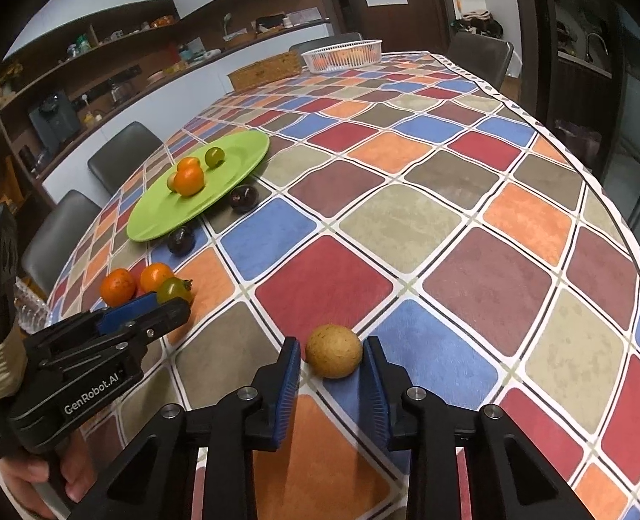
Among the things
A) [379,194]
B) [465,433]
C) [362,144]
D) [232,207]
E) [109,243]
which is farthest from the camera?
[109,243]

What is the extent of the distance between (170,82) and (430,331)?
5.747ft

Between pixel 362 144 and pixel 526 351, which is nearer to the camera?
pixel 526 351

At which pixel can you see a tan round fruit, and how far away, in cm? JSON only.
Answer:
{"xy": [334, 351], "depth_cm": 10.8}

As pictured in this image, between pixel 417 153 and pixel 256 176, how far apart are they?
0.555 feet

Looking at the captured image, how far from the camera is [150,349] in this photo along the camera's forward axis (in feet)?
0.529

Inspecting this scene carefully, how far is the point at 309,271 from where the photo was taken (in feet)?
0.547

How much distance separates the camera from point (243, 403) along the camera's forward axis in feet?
0.232

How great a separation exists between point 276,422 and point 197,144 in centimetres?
55.5

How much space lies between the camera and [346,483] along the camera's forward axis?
0.085m

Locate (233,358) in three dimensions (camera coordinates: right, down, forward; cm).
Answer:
(-5.1, 5.7, 14.1)

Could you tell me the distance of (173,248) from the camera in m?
0.209

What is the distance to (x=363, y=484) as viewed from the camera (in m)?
0.083

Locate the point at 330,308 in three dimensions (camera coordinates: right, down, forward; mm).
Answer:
(6, 27, 146)

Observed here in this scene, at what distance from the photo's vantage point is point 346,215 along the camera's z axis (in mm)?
192

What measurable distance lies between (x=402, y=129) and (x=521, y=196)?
159 millimetres

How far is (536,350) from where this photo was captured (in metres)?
0.094

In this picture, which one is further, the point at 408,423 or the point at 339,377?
the point at 339,377
